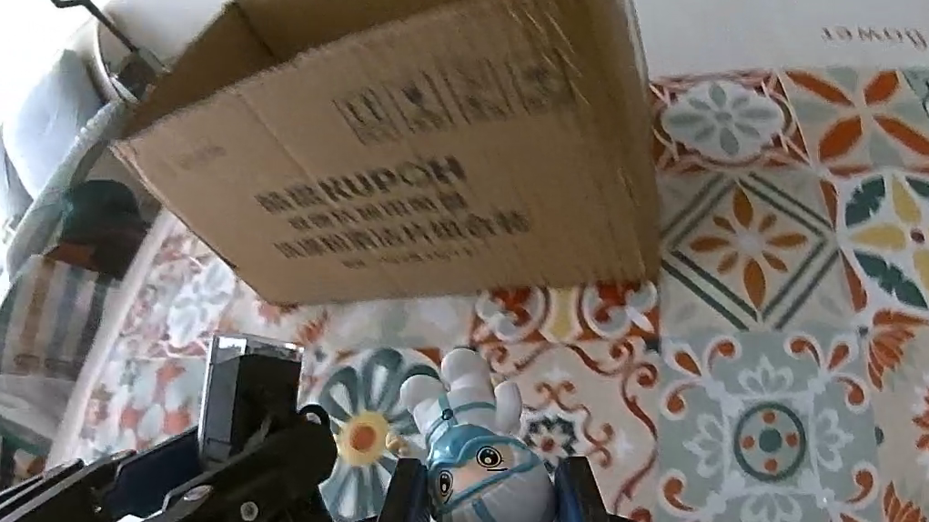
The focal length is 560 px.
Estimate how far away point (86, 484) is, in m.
0.134
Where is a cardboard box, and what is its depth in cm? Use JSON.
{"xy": [419, 111], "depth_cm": 18.4}
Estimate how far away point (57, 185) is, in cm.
136.9
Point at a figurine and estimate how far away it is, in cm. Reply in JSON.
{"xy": [489, 485], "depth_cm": 10.9}
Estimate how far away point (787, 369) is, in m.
0.211
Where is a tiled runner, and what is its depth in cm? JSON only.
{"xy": [924, 308], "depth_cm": 19.7}
